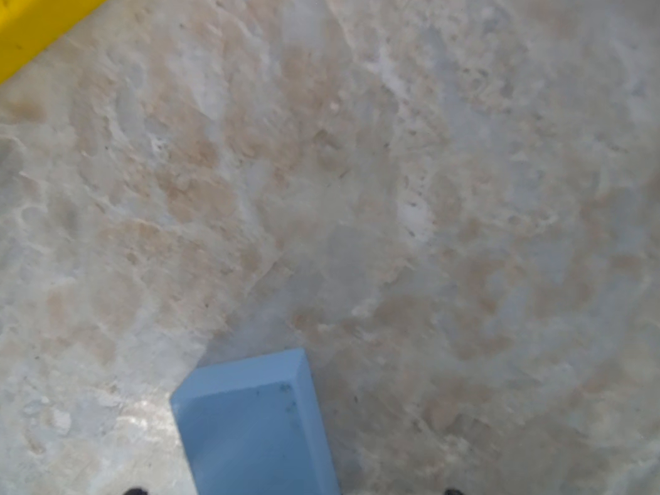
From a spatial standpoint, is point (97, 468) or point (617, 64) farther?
point (97, 468)

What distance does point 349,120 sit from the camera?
90mm

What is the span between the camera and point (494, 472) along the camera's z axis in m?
0.100

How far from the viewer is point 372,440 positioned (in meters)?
0.101

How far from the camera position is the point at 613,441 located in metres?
0.097

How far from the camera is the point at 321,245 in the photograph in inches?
3.72

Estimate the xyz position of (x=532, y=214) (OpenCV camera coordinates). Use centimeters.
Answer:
(4.1, -0.6, 9.1)

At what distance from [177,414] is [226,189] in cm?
4.7

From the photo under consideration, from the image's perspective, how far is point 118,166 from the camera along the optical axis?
0.095 m

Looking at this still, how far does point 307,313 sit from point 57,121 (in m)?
0.071

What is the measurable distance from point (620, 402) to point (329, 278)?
0.225ft

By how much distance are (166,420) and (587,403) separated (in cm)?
10.0

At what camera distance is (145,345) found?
0.101 metres

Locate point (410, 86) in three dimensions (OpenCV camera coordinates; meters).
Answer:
(0.016, -0.030, 0.089)

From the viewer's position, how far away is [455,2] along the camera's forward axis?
8.6cm

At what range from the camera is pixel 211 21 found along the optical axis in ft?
0.292

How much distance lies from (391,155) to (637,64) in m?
0.047

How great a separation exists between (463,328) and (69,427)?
0.341 ft

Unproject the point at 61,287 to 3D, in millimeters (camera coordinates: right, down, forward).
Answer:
(-67, 9, 100)
